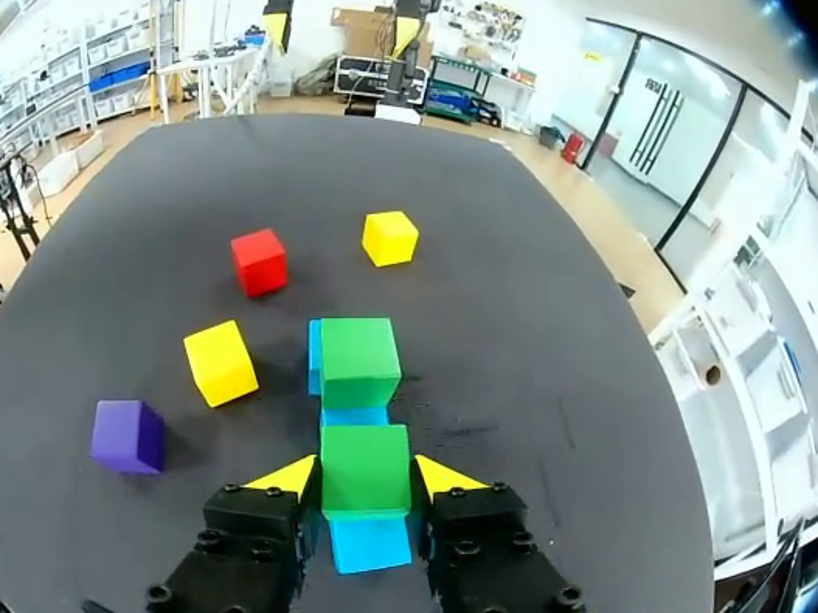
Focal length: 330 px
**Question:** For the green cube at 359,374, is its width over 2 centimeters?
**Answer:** yes

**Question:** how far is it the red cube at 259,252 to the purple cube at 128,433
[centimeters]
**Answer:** approximately 13.5 centimeters

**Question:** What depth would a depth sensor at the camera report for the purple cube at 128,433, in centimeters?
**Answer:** approximately 11.6 centimeters

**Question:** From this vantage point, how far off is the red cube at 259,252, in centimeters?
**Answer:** approximately 19.6 centimeters

